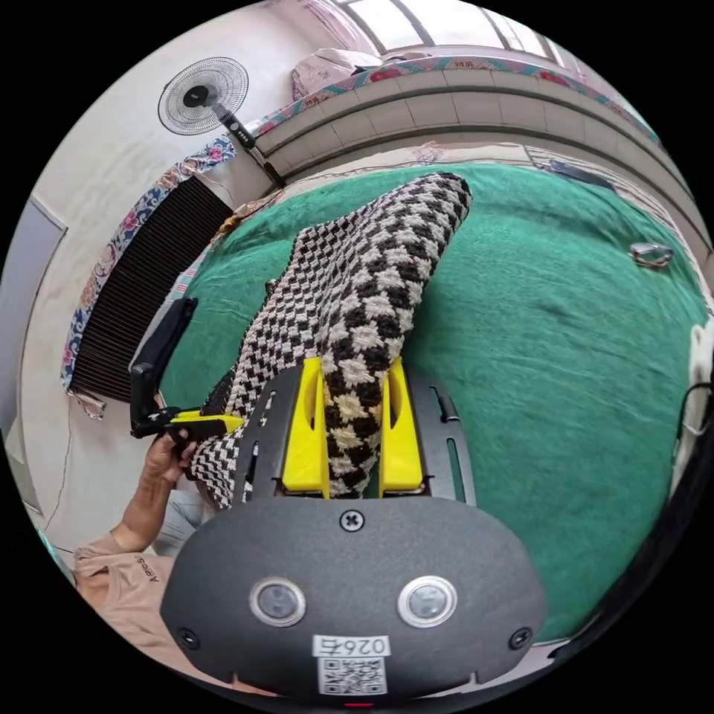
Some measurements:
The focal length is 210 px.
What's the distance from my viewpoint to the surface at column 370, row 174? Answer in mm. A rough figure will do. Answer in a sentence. Looking through the camera, the surface at column 370, row 174 is about 388 millimetres away.
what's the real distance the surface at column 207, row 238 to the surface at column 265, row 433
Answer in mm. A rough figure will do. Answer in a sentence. The Euclidean distance from the surface at column 207, row 238 to the surface at column 265, row 433 measures 1404 millimetres.
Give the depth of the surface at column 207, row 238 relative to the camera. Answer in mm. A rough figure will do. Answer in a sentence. The surface at column 207, row 238 has a depth from the camera of 902 millimetres.
